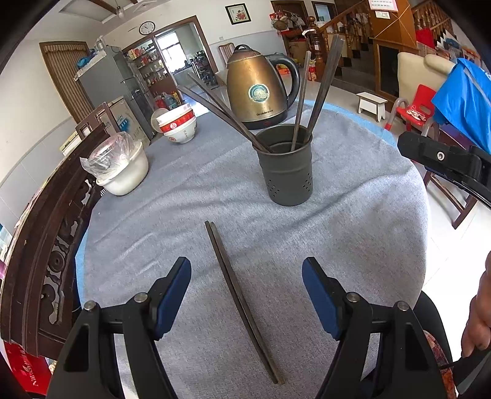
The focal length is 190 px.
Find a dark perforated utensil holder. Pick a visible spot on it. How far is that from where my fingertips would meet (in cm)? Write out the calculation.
Where the fingertips would meet: at (244, 259), depth: about 13.1 cm
Dark perforated utensil holder: at (285, 167), depth: about 22.5 cm
Forward = object depth - fingertip depth = 22.5 - 13.1 = 9.4 cm
Right of the fingertips: about 5.0 cm
Down from the fingertips: about -8.9 cm
Straight-line distance = sqrt(forward^2 + right^2 + down^2) = sqrt(9.4^2 + 5.0^2 + (-8.9)^2) = 13.9 cm
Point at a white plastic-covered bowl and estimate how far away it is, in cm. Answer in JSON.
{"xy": [122, 164], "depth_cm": 40.2}
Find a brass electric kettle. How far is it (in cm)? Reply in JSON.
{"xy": [261, 87], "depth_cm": 38.7}
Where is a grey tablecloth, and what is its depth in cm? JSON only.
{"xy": [353, 221], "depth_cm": 23.4}
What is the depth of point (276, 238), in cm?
25.3
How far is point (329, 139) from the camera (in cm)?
36.7
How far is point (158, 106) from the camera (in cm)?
324.6
